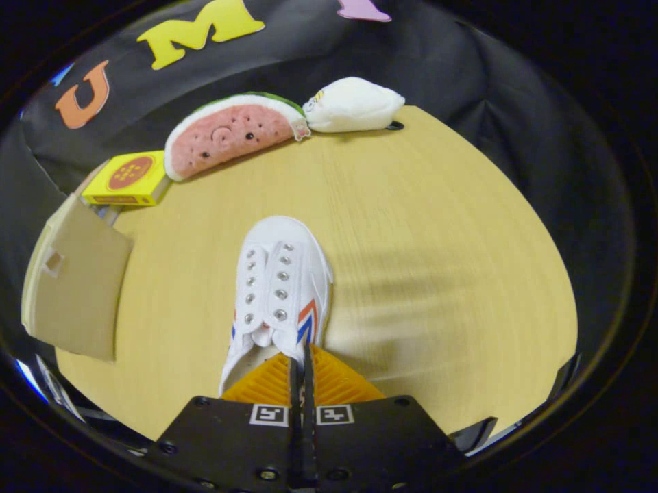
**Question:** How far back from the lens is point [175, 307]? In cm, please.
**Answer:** About 20.7 centimeters.

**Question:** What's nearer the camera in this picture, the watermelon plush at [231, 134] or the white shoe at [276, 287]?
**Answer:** The white shoe.

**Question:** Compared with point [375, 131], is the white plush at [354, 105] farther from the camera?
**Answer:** No.

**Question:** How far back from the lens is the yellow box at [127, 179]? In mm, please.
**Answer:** About 311 millimeters.

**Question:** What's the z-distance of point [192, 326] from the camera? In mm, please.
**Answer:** About 191 millimeters.

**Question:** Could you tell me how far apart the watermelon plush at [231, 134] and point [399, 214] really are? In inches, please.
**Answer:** About 12.3 inches.

